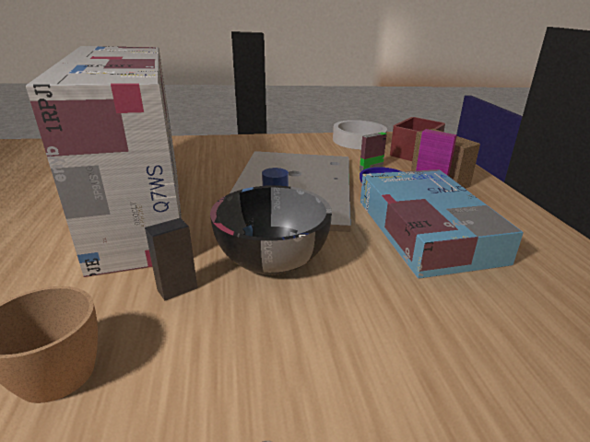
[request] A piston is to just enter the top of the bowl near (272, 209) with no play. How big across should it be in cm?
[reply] 9.3 centimeters
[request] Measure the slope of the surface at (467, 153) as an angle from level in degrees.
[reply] 89°
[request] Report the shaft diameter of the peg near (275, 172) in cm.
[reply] 3.0 centimeters
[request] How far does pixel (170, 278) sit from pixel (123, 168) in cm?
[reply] 8.9 centimeters
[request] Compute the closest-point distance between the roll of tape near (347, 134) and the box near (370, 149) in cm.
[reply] 7.2 centimeters
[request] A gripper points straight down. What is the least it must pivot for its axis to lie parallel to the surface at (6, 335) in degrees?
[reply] 9°
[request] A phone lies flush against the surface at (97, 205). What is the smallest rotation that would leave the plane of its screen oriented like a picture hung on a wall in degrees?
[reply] 0°
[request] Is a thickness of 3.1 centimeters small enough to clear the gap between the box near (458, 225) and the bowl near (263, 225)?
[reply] yes
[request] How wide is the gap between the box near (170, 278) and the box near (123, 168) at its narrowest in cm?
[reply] 2.6 centimeters
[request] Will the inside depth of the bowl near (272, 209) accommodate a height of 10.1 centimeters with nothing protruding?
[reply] no
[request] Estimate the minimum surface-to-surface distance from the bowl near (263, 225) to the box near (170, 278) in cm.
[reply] 2.2 centimeters
